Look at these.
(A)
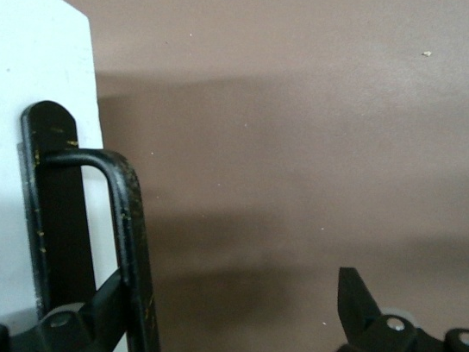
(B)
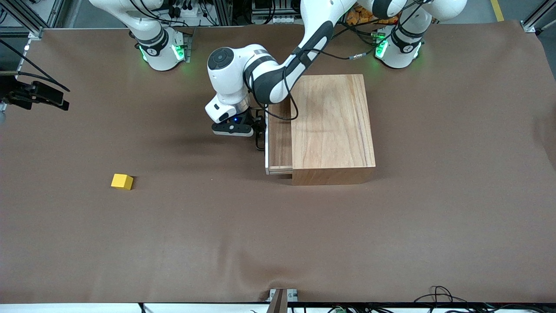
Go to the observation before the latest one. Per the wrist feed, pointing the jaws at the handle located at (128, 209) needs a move up.
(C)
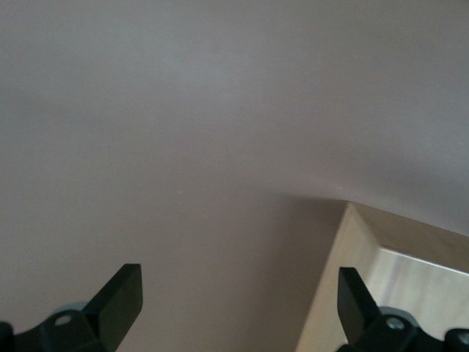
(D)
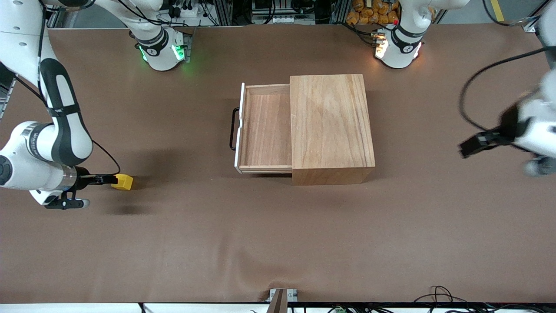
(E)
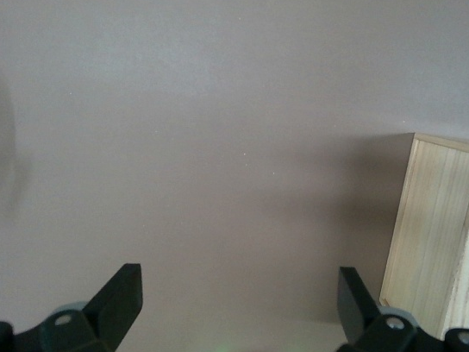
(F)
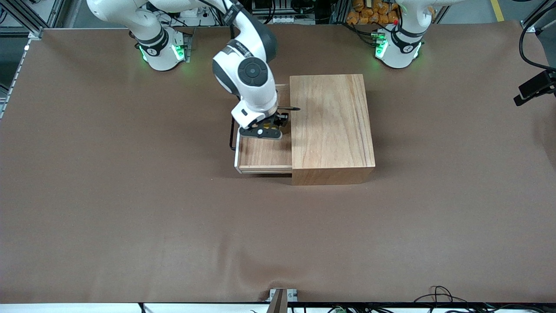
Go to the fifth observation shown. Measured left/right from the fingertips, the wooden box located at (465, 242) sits 277 millimeters to the right.
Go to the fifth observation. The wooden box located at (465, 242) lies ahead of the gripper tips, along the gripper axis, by 264 millimeters.
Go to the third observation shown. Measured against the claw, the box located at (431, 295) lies right.
